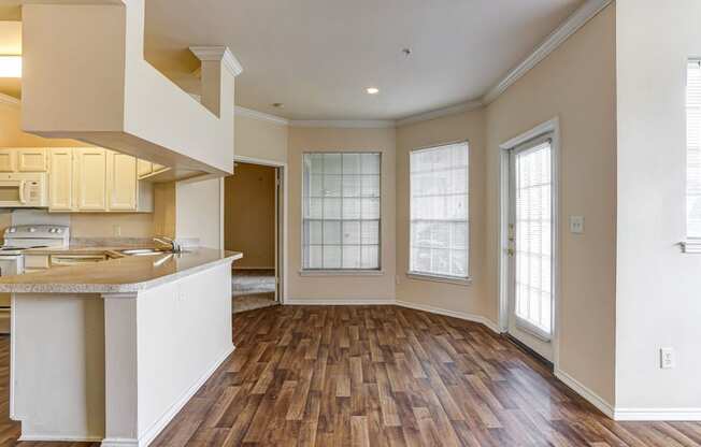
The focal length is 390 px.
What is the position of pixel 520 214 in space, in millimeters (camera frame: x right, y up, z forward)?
(1736, 93, 4012)

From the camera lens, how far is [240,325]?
475cm

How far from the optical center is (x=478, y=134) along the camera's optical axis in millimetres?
4891

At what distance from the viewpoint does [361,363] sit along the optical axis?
3.42 metres

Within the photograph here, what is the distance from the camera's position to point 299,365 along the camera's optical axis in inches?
133

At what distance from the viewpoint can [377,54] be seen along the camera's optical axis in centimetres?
354

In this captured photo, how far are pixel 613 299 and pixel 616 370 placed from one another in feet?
1.45

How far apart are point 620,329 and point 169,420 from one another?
2858mm

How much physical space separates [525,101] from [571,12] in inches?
39.3

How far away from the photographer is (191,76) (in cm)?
411

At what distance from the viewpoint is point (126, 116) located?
6.34 feet

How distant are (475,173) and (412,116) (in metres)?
1.31

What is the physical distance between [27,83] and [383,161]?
4498mm

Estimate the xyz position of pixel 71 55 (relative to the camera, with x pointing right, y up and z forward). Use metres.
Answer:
(-1.35, 0.81, 1.90)

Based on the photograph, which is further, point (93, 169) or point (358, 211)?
point (358, 211)

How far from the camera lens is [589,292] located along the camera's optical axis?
272 cm

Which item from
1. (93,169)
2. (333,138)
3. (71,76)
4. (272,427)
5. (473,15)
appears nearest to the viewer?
(71,76)

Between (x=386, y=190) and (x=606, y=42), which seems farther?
(x=386, y=190)

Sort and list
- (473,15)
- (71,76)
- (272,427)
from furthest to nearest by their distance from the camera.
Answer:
(473,15) > (272,427) > (71,76)

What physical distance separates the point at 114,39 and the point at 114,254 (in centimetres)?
280

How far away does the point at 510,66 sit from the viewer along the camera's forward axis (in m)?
3.79

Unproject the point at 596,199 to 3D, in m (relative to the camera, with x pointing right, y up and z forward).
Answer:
(1.65, 0.16, 2.65)

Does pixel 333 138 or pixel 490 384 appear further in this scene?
pixel 333 138
